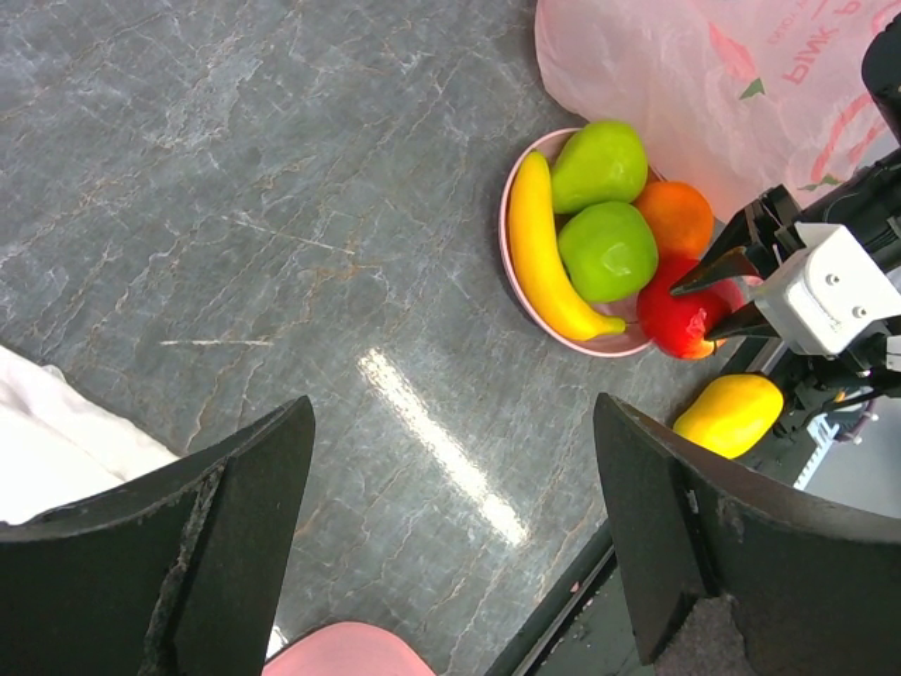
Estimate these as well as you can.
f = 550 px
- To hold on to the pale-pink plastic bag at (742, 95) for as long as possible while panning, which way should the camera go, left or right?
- Right.
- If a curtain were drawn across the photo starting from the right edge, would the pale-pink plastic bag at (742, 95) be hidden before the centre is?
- Yes.
